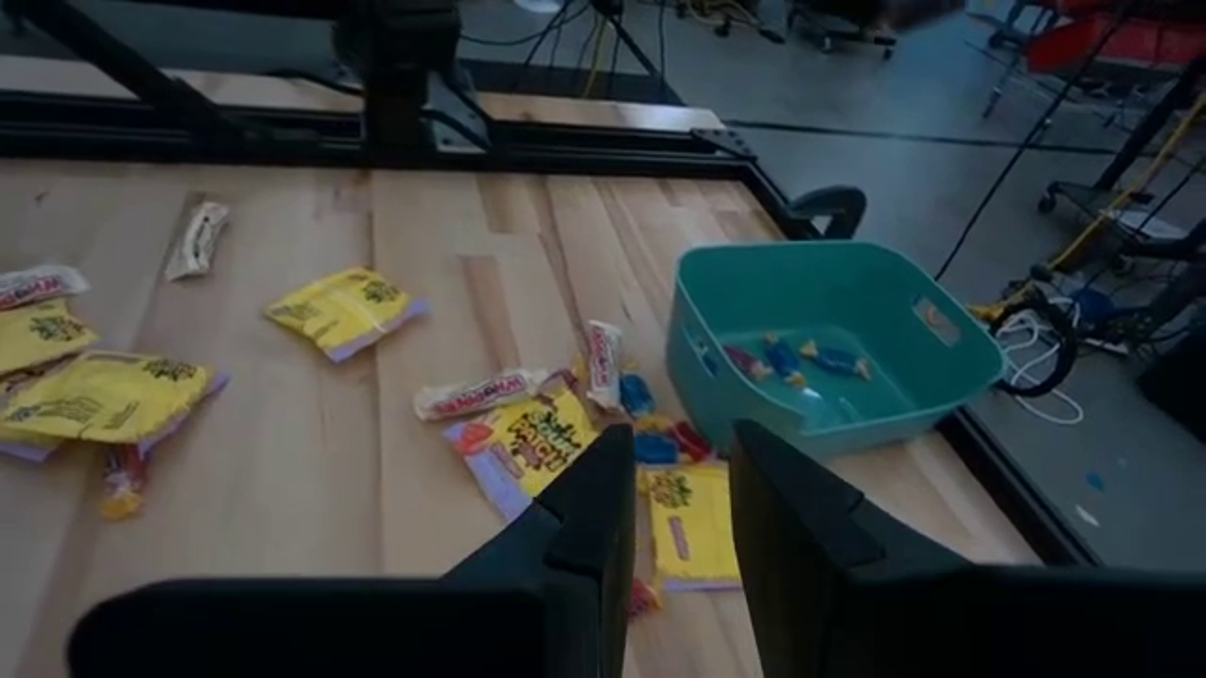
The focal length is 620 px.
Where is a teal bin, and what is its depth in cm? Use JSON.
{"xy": [835, 292], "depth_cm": 49.0}
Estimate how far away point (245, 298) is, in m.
0.409
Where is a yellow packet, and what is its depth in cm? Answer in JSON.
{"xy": [349, 307], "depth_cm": 40.3}
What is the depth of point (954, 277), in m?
2.321
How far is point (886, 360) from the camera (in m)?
0.477
